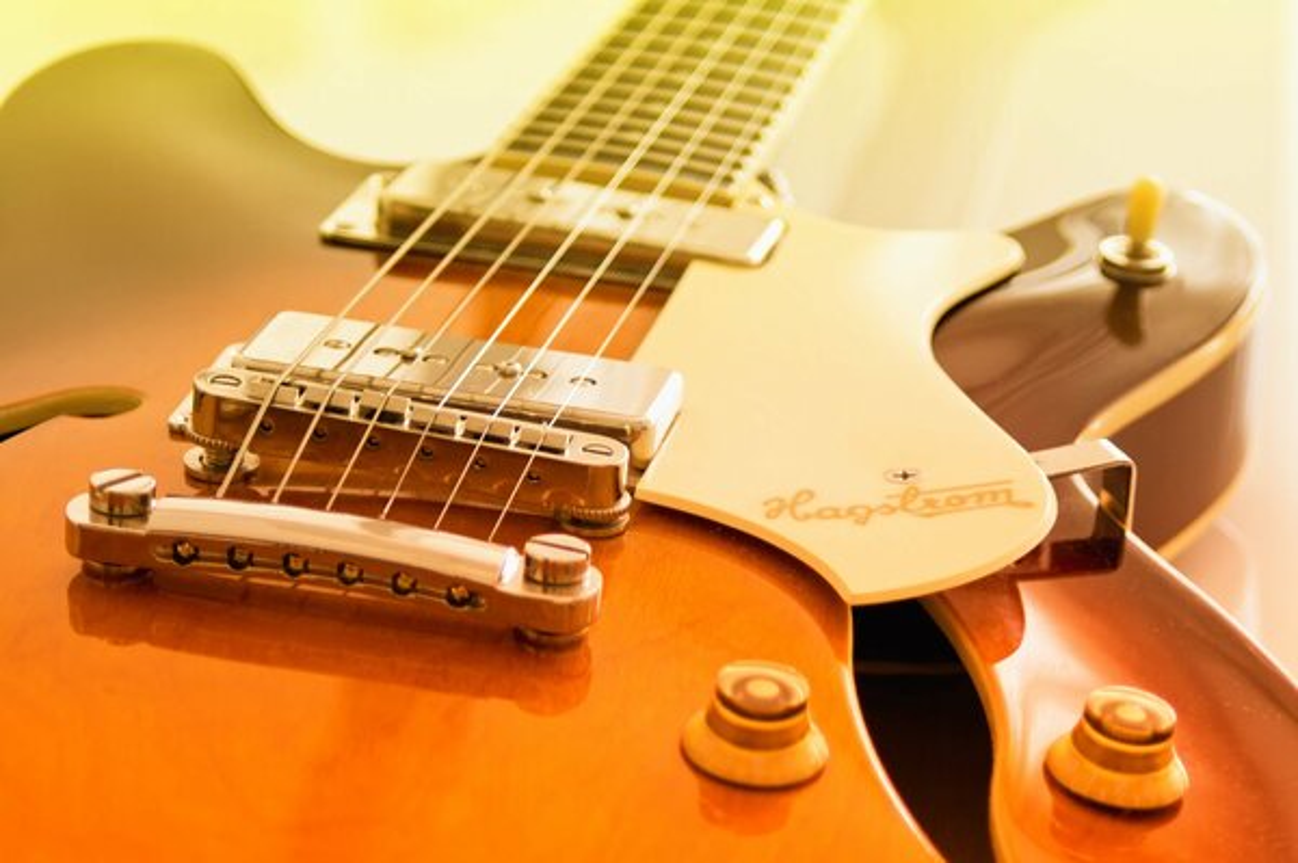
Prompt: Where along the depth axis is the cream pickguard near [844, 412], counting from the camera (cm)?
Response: 62.9 cm.

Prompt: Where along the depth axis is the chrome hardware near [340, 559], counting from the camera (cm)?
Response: 55.3 cm.

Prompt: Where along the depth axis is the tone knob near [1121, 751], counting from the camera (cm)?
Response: 53.1 cm.

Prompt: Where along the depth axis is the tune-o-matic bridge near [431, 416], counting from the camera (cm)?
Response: 60.0 cm.

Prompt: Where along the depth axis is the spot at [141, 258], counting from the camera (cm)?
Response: 70.5 cm.

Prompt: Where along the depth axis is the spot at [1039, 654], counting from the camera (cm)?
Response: 57.5 cm.

